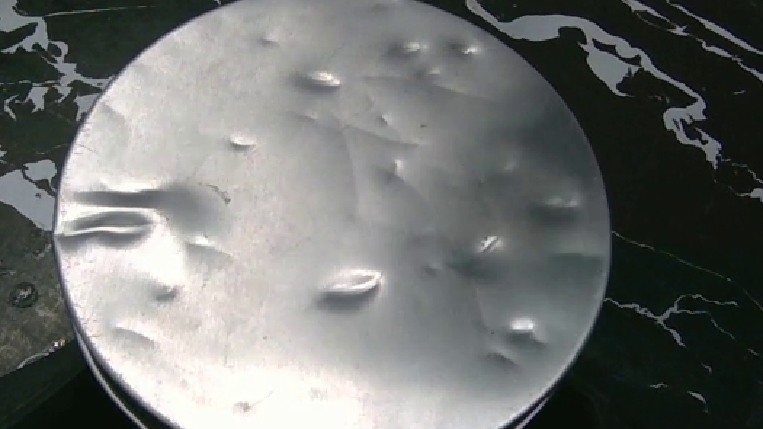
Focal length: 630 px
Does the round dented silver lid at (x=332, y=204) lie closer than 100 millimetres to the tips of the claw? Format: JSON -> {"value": true}
